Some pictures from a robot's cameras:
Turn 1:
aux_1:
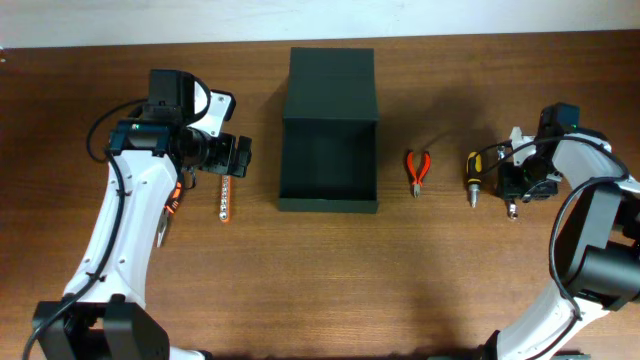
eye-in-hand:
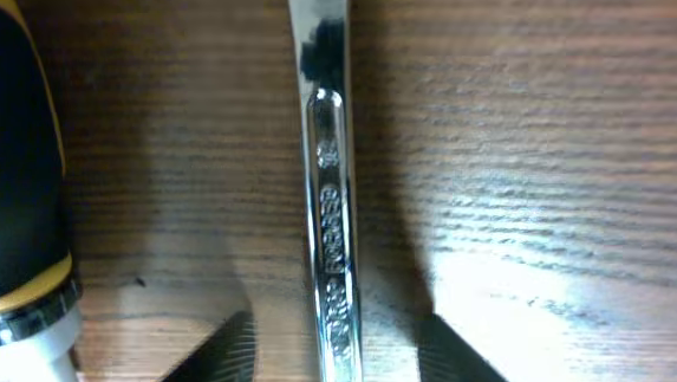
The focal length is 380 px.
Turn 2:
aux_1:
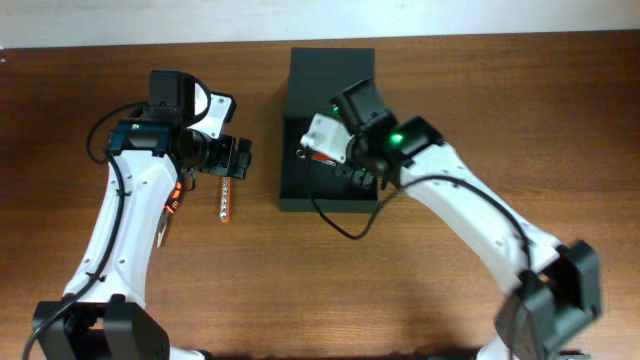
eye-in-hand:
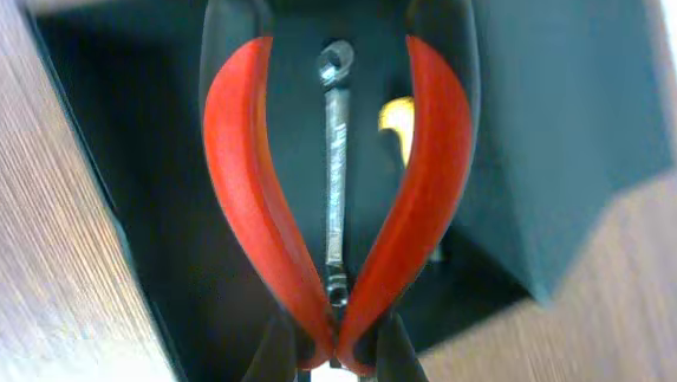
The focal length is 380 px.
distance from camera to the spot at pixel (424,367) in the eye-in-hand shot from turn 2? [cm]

About 28.5 cm.

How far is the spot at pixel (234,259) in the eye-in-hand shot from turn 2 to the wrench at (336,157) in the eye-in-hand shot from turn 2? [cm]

About 9.0 cm.

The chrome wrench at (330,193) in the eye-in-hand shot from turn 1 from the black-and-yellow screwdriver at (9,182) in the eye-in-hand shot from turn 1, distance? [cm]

About 5.6 cm.

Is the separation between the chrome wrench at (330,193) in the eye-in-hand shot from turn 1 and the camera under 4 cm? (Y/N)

N.

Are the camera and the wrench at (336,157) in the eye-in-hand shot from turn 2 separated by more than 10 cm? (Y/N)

Y.

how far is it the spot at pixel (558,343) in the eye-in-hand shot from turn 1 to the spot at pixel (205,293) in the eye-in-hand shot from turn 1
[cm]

About 9.1 cm.

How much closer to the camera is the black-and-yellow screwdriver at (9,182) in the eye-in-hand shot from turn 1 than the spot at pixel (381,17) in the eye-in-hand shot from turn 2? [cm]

19.2 cm.

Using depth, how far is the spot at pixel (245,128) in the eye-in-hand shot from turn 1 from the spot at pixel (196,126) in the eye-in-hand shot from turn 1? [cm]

About 1.0 cm.

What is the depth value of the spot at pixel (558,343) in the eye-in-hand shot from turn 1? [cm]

About 9.9 cm.

